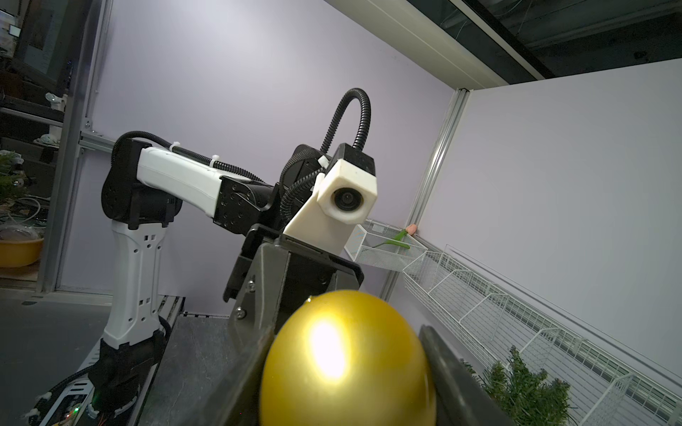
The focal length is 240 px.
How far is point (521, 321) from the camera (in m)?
0.57
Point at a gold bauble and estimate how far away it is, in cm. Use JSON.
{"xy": [346, 371], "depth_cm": 6.5}
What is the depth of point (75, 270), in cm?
64.0
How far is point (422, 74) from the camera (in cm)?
87.5
